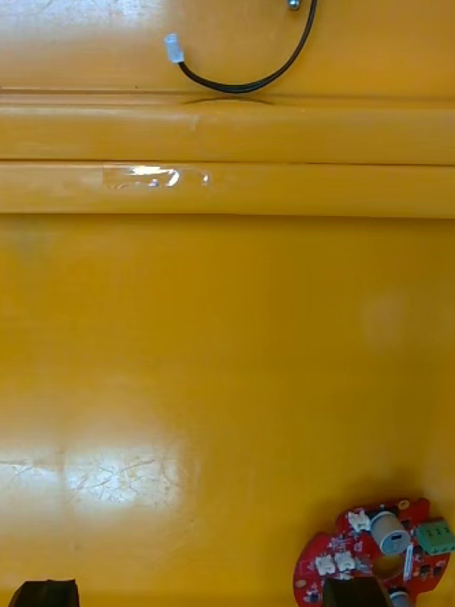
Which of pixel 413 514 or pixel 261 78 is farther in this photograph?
pixel 413 514

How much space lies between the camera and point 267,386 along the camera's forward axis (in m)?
0.256

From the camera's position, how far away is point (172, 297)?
0.239m

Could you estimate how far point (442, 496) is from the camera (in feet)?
0.925

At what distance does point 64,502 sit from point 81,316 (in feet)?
0.348

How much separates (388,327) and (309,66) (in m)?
0.116

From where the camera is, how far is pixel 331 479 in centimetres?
27.5

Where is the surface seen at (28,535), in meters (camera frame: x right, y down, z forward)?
(-0.109, 0.126, 0.279)

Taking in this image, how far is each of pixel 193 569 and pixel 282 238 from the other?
19.1 cm

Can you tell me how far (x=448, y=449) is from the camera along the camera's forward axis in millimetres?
272

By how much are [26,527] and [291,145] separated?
0.789 ft

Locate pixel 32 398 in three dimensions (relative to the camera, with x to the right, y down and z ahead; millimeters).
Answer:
(-94, 46, 253)

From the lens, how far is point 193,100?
21.3 cm

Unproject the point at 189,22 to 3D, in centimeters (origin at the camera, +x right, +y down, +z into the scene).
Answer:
(-1.4, -10.4, 20.5)

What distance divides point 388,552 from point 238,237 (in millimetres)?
171

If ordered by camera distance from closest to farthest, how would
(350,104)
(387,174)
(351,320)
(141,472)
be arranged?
(387,174) → (350,104) → (351,320) → (141,472)

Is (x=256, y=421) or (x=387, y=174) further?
(x=256, y=421)

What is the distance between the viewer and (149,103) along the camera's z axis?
207 millimetres

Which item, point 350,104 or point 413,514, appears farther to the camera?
point 413,514

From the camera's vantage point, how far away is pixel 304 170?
16.0cm

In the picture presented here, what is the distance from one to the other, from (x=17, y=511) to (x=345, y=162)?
239 mm

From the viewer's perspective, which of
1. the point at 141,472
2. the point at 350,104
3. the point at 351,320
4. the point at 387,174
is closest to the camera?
the point at 387,174

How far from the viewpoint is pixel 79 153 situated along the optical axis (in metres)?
0.157
